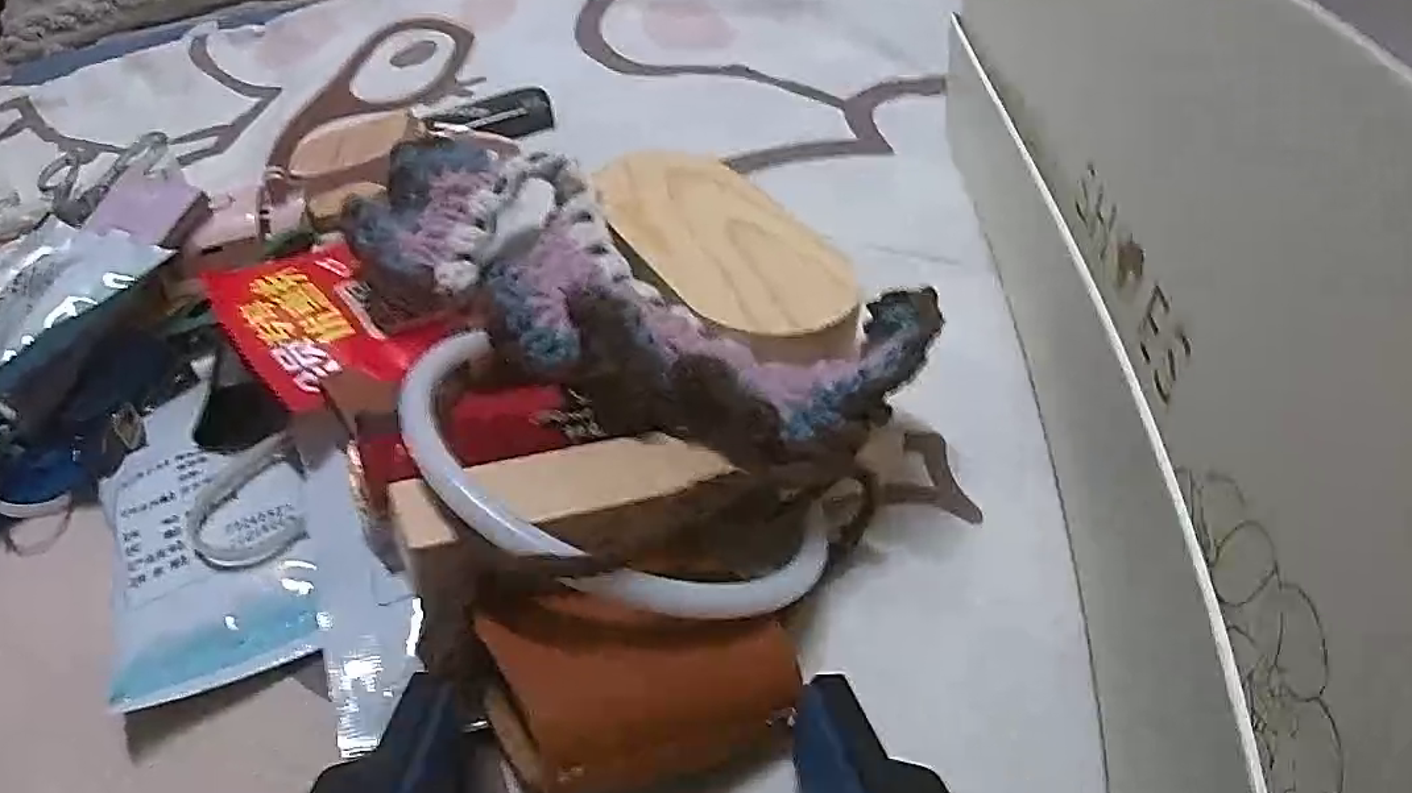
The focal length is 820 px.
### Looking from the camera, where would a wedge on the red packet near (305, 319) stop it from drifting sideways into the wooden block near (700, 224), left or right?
Right.

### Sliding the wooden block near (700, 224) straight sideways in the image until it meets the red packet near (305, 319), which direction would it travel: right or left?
Left.

